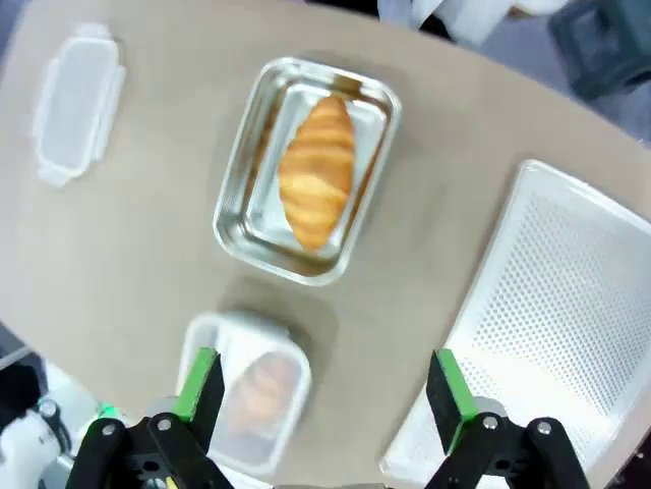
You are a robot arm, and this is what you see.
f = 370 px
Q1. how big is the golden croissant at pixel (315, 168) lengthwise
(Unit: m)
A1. 0.141 m

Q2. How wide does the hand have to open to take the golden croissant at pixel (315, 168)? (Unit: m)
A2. 0.065 m

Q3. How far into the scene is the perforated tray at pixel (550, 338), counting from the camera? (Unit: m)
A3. 0.355 m

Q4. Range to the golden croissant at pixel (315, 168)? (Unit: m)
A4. 0.311 m

